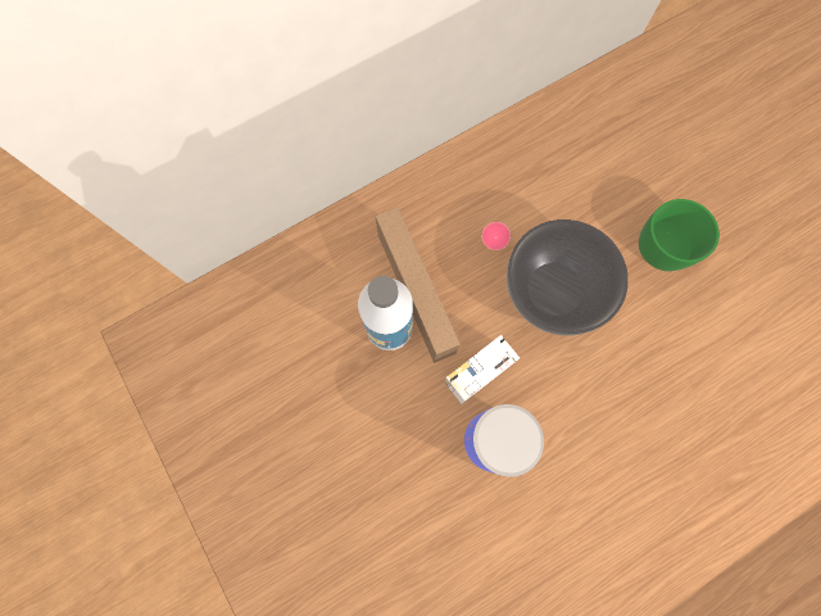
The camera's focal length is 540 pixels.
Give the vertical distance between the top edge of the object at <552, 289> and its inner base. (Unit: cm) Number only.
6.0
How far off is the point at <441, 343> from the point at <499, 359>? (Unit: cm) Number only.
7.6
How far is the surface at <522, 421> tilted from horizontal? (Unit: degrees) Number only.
1
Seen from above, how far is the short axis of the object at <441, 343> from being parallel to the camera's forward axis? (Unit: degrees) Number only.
67
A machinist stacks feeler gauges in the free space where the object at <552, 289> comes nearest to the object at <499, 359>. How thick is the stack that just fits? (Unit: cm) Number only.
3.6
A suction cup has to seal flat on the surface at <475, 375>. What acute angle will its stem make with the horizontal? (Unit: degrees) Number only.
90
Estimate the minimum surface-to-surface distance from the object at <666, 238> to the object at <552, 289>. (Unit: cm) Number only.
5.2
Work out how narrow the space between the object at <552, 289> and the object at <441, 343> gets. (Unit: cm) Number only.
8.3
